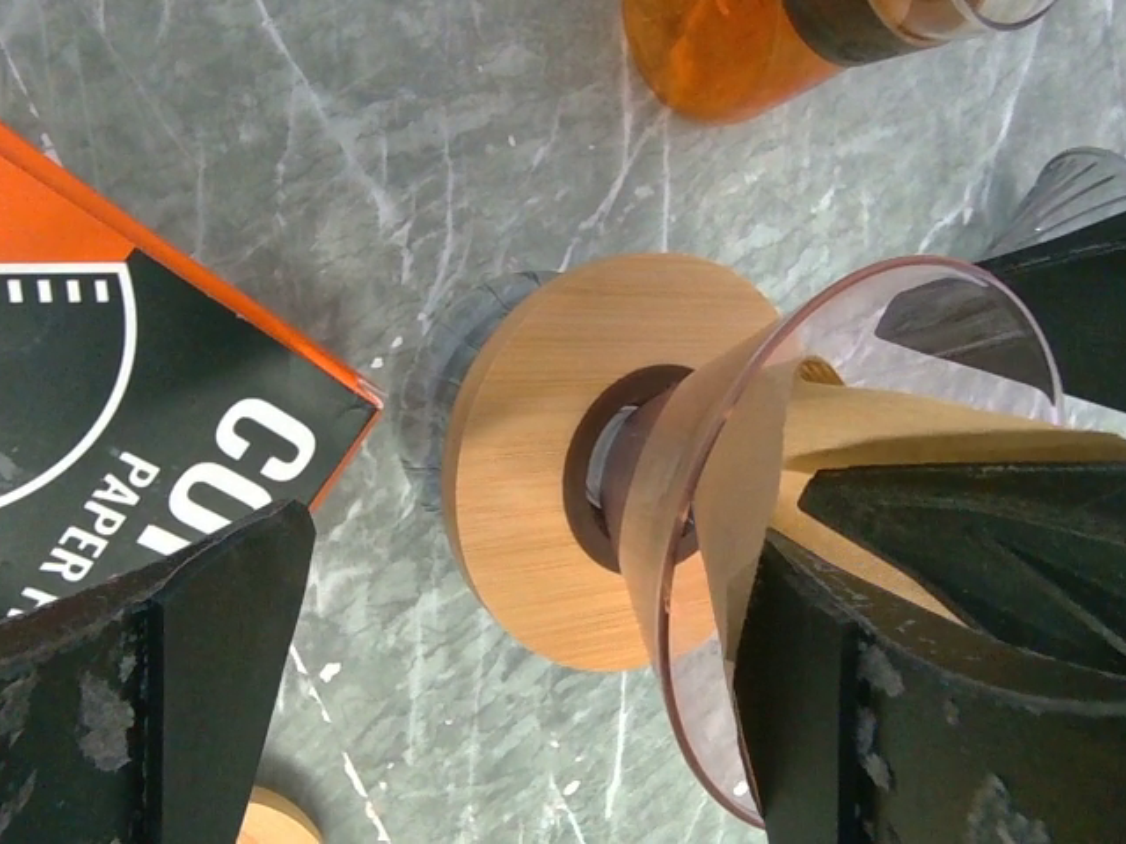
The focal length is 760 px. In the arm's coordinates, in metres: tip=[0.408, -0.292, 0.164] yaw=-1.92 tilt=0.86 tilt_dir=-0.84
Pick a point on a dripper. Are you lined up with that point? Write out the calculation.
Dripper: pixel (533, 475)
Spot straight below the gripper: (371, 441)
Offset right in the image ≈ 0.026 m
Offset up in the image ≈ -0.002 m
Image right, in the arm's axes = (cos(yaw), sin(yaw)) = (cos(-1.92), sin(-1.92)) = (-0.342, -0.940)
Image up, in the arm's axes = (-sin(yaw), cos(yaw)) = (0.940, -0.342)
Move = offset right · image right + offset up · image up = 0.026 · (-0.342, -0.940) + (-0.002) · (0.940, -0.342) = (-0.011, -0.024) m
Target = tip + move = (0.408, -0.292) + (-0.011, -0.024) = (0.397, -0.316) m
Distance to move = √((-0.011)² + (-0.024)²) = 0.026 m
Lined up (within 0.02 m)? 0.026 ≥ 0.02, so no
